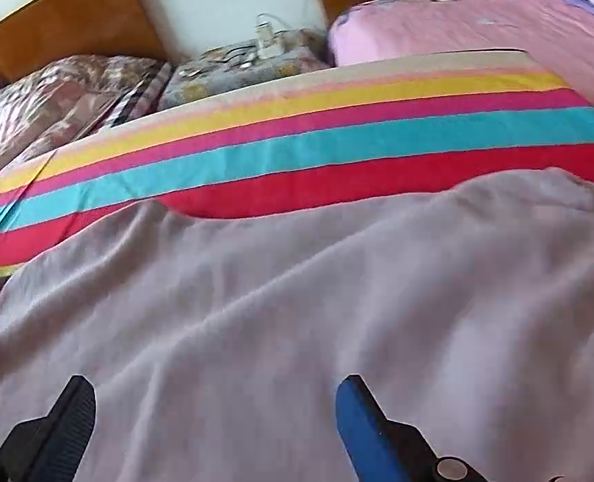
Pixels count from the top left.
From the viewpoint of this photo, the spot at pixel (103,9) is 132.7 centimeters away.
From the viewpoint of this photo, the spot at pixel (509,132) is 35.0 centimeters away.
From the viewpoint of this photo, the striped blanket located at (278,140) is 41.0 centimeters away.
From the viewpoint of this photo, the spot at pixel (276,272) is 25.6 centimeters away.
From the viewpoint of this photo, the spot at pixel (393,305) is 21.1 centimeters away.
